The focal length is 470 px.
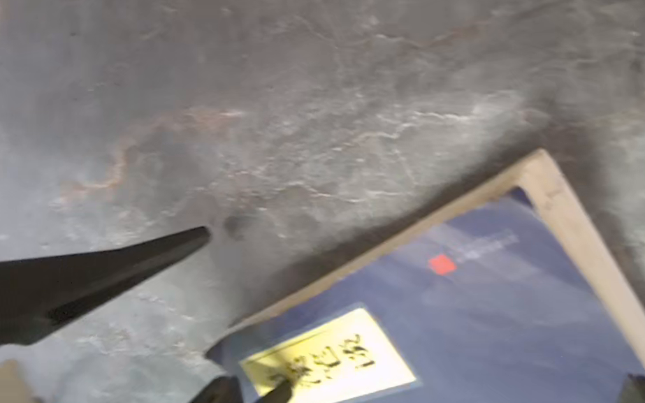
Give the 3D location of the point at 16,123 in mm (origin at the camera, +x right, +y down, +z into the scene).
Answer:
(-179, -48, 330)

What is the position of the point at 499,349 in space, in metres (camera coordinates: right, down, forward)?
(0.052, 0.040, 0.135)

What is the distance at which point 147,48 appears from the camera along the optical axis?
0.725 feet

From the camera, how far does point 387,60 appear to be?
5.67 inches

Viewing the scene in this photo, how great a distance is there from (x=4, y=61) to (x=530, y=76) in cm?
30.9

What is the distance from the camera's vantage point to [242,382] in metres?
0.234

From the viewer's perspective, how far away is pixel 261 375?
0.730 feet

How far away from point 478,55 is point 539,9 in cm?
2.1

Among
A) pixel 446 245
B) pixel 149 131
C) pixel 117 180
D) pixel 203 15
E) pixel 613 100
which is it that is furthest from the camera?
pixel 117 180

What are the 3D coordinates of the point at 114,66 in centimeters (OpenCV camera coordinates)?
(-9.4, -6.1, 24.2)

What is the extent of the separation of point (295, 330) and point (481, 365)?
0.252 ft

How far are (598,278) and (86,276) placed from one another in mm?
169

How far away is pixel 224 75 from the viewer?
195 millimetres

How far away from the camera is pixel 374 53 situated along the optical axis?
147mm

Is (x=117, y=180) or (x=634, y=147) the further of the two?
(x=117, y=180)

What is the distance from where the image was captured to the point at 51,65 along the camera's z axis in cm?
27.9

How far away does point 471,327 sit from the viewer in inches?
5.53

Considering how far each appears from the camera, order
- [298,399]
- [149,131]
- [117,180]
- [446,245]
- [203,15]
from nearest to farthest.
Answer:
[446,245] < [203,15] < [298,399] < [149,131] < [117,180]

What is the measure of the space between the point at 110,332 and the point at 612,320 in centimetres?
30.7

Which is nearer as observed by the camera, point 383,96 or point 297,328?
point 383,96

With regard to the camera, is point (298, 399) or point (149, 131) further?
point (149, 131)

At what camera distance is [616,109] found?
10.5 cm

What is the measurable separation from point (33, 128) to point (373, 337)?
0.818ft
